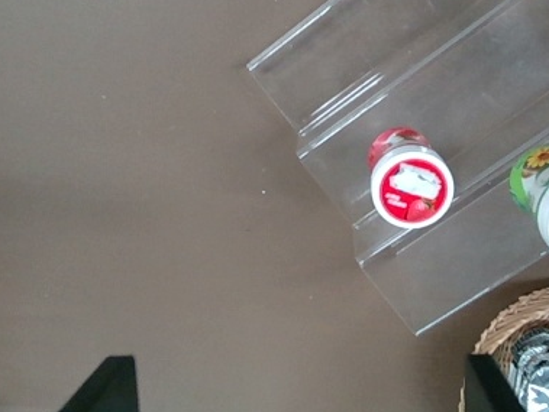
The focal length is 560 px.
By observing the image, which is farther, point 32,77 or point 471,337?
point 471,337

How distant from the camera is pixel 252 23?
50.2 cm

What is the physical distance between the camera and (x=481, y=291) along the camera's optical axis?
40.4cm

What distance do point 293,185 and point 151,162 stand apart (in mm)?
140

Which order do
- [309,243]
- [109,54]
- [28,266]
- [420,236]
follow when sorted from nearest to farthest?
[420,236] → [109,54] → [309,243] → [28,266]

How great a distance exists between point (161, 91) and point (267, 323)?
0.262 meters

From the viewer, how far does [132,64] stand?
52.7 cm

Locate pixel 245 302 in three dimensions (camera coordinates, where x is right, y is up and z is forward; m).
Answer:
(-0.029, -0.101, 0.600)

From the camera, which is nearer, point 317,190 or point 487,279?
point 487,279

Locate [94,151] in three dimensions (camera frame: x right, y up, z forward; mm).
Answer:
(-172, 54, 560)

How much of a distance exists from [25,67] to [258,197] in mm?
249

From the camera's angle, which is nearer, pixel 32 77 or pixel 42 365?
pixel 32 77

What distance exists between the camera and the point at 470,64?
488 mm

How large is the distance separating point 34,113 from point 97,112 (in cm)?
6.2

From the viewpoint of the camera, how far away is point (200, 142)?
21.47 inches

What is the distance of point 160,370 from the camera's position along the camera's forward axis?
0.640 meters

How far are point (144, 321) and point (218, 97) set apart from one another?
0.257 metres

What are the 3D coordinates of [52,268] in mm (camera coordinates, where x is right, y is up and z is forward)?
(-227, -63, 610)

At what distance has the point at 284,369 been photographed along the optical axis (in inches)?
24.54

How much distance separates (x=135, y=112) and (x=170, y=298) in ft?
0.652

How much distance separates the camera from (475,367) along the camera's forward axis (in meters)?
0.127

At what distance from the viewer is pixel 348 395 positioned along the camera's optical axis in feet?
2.054

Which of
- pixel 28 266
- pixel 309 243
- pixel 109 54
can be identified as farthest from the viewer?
pixel 28 266
